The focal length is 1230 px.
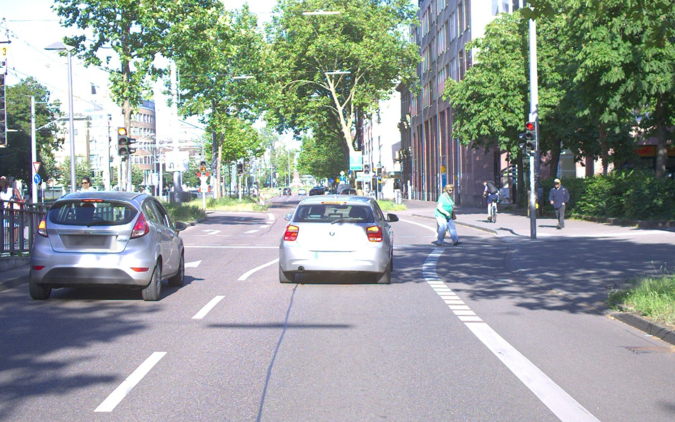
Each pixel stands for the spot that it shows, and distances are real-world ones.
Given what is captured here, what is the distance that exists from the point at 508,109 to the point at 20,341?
44.7 meters

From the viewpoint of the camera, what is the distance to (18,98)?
28.0 m

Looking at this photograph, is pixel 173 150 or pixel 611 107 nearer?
pixel 611 107

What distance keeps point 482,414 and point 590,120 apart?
4270 centimetres

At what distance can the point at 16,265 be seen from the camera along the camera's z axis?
1956 centimetres

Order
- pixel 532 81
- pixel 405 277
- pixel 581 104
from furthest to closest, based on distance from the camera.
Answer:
1. pixel 532 81
2. pixel 581 104
3. pixel 405 277

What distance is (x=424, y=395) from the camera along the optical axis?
9153 millimetres

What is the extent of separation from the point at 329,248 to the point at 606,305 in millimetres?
4514

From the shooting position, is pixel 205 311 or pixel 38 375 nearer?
pixel 38 375

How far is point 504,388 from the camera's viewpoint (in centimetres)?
945

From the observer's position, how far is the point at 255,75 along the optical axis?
77593mm

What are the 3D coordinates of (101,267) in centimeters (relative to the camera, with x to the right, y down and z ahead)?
(-297, 71, 1546)

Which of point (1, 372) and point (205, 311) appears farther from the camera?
point (205, 311)

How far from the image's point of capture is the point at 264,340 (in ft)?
41.2

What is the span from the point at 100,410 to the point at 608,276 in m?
13.5

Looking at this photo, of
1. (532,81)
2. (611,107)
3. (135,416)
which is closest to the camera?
(135,416)

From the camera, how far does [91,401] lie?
883 cm

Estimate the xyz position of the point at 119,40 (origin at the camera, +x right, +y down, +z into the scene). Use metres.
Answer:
(-6.98, -5.42, 39.38)

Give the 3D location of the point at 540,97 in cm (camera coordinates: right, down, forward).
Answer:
(923, -513, 5596)

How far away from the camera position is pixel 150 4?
1455 inches

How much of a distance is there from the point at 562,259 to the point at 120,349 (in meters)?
14.5

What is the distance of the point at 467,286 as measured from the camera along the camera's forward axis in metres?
19.5

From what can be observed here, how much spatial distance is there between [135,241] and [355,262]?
176 inches
